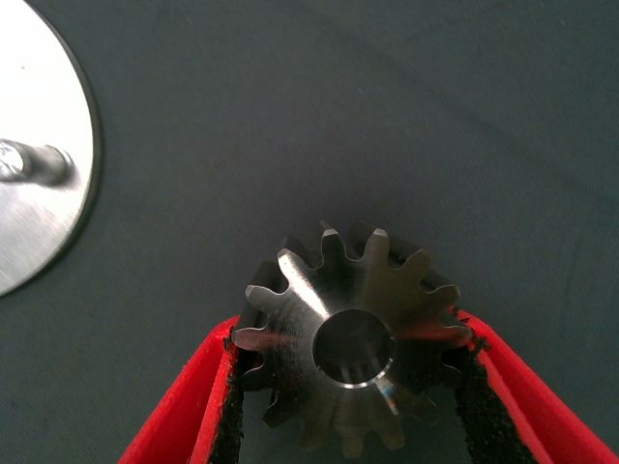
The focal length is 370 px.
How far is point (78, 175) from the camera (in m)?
0.141
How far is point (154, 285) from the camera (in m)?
0.153
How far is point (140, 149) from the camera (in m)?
0.146
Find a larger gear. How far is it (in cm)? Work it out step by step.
Position in the image: (354, 343)
Endpoints: (259, 285), (427, 388)
Size in pixels = √((427 − 259)² + (388 − 285)²) = 197 px
Physical size ≈ 4.1 cm
Distance from the camera = focal length × physical size ÷ size in pixels = 370 × 4.1 ÷ 197 = 7.7 cm
